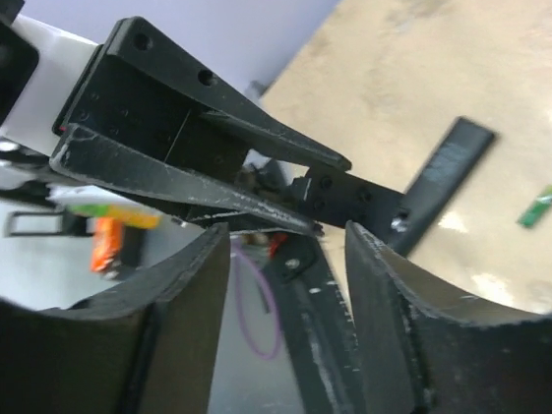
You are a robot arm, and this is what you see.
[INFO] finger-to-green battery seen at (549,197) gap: 28.8 cm.
